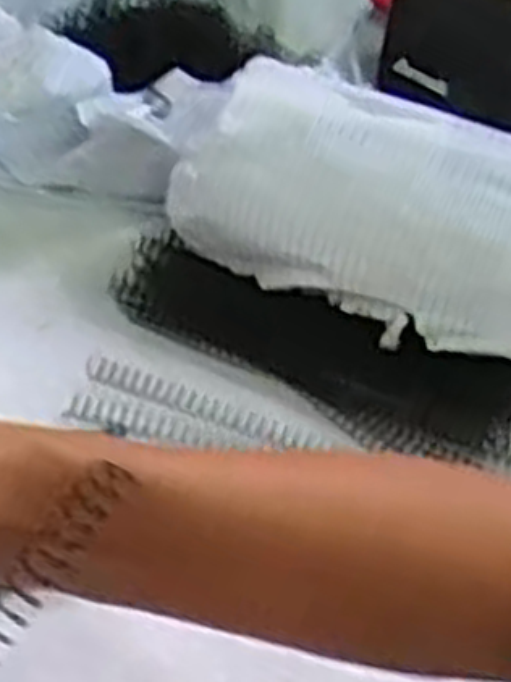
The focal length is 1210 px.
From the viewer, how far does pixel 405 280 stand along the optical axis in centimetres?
59.3

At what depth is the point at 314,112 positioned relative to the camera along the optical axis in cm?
61.2

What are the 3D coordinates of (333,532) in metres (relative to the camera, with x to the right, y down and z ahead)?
(0.024, 0.059, 0.373)

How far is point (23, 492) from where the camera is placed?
336mm

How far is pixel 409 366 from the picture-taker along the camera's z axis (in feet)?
2.00

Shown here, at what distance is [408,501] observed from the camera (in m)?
0.38

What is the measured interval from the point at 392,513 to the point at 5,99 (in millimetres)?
399

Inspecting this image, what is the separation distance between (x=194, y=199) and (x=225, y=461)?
11.06 inches

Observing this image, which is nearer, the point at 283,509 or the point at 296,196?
the point at 283,509

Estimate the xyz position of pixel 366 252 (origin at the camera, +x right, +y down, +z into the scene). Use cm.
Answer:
(5.5, -4.3, 59.5)

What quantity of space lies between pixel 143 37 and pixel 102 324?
0.23 m

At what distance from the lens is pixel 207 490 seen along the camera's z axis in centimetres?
36.1

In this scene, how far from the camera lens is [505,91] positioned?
788mm

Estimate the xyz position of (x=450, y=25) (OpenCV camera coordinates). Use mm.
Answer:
(127, -206, 784)

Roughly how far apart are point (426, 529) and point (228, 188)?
271 mm

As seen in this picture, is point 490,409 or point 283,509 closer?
point 283,509

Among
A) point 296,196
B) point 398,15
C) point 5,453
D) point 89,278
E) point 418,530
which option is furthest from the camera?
point 398,15

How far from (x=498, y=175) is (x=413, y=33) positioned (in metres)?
0.24

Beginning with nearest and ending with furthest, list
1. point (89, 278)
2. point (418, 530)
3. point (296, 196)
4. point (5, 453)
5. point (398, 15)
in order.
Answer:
point (5, 453) → point (418, 530) → point (296, 196) → point (89, 278) → point (398, 15)

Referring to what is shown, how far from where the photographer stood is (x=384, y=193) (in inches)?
23.20

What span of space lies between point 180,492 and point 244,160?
278 mm

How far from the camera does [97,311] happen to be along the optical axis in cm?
63.9
